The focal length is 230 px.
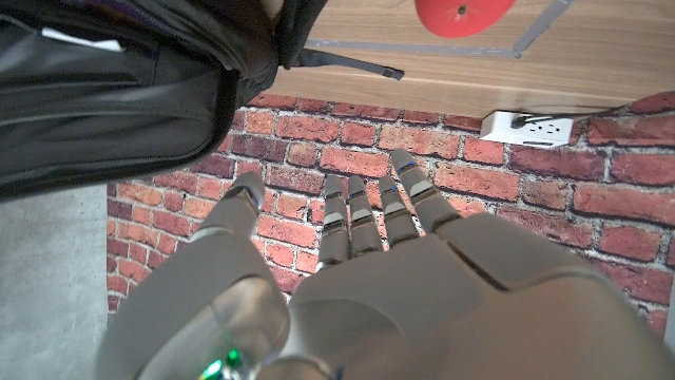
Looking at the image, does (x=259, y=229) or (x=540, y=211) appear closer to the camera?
(x=540, y=211)

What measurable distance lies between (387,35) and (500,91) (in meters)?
0.237

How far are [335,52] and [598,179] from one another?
58.3 cm

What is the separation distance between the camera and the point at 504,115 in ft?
1.572

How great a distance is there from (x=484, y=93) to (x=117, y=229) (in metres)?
1.212

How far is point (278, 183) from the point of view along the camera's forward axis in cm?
67.2

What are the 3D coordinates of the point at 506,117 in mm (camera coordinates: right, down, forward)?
(356, -146, 479)

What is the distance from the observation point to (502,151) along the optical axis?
0.537m

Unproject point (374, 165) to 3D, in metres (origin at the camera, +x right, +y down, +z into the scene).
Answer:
(0.109, -0.072, 0.600)

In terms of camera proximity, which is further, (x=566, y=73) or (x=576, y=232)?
(x=576, y=232)

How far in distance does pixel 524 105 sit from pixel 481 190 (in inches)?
6.90

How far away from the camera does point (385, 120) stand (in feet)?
1.965

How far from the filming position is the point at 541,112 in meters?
0.458

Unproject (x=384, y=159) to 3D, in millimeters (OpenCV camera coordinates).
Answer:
(132, -84, 594)

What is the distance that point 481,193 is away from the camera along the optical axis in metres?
0.536

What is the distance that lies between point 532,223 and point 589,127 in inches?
8.52

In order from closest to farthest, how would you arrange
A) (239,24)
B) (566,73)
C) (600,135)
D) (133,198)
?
1. (239,24)
2. (566,73)
3. (600,135)
4. (133,198)

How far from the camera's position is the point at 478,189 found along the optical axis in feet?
1.768

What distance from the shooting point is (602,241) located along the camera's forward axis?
18.66 inches

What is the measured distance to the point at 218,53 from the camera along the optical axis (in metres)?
0.202

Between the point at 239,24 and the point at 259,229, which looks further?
the point at 259,229

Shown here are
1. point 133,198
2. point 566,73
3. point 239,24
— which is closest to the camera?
point 239,24

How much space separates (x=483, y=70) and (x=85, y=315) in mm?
1534
